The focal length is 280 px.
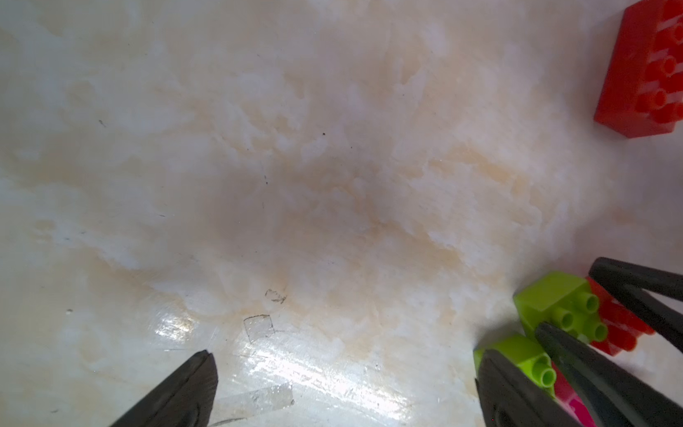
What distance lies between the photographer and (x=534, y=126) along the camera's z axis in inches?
5.94

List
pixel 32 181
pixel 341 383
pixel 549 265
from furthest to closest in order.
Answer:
1. pixel 549 265
2. pixel 341 383
3. pixel 32 181

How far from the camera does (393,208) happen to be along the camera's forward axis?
138 mm

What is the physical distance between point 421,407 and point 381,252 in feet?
0.279

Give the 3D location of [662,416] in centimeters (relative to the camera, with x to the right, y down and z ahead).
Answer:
(11.1, 6.6, 9.6)

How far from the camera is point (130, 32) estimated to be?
0.357 ft

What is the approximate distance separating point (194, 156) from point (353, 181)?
2.77 inches

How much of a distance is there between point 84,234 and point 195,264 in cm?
4.3

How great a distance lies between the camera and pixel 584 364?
0.117 m

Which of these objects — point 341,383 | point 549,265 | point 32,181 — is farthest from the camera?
point 549,265

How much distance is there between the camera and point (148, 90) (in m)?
0.112

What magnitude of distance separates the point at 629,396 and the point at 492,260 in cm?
6.8

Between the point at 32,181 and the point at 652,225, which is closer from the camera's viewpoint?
the point at 32,181

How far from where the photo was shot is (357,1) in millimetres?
126

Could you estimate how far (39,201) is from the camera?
10.8cm

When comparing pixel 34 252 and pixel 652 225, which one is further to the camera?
pixel 652 225

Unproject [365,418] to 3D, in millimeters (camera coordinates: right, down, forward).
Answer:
(13, 100, 145)

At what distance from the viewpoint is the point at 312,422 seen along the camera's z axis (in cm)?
13.9

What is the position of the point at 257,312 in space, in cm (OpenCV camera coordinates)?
(-3.9, 4.3, 12.8)

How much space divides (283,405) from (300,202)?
9.3 centimetres

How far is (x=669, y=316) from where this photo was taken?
13.4 cm

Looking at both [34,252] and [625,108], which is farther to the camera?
[625,108]

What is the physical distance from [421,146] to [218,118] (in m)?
0.095
